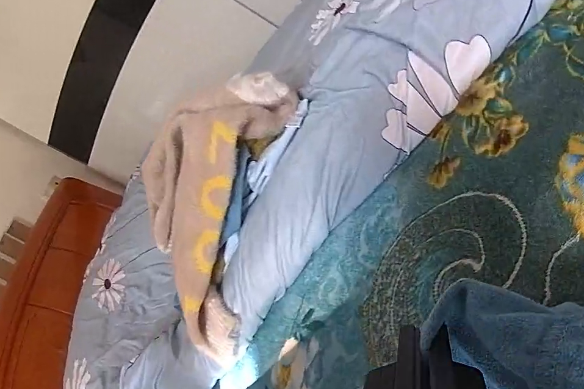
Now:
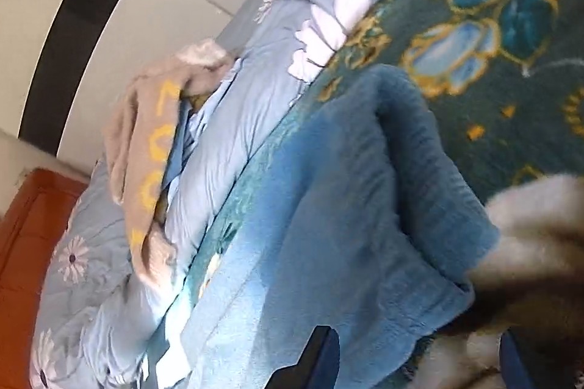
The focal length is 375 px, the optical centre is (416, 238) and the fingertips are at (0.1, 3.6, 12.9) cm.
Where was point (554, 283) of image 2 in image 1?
out of view
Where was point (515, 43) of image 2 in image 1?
out of view
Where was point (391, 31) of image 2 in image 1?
[528, 112]
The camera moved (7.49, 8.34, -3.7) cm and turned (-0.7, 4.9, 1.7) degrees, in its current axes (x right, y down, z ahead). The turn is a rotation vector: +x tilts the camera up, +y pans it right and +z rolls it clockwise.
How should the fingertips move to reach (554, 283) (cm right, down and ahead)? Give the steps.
Same point in image 1: out of view, so can't triangulate
Depth by eye ≈ 12.8 cm
Right of the camera ≈ 5.0 cm
Down from the camera ≈ 1.6 cm
Offset = (right, down, depth) - fingertips = (5.0, 1.6, 12.8) - (0.1, 3.6, 12.9) = (4.9, -2.0, -0.1) cm
Between the fingers? no
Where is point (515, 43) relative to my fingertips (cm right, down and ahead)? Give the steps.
Same point in image 1: out of view, so can't triangulate
Depth by eye ≈ 17.9 cm
Right of the camera ≈ 5.4 cm
Down from the camera ≈ -10.6 cm
Offset = (right, down, depth) - fingertips = (5.4, -10.6, 17.9) - (0.1, 3.6, 12.9) = (5.3, -14.2, 5.0) cm
Between the fingers? no
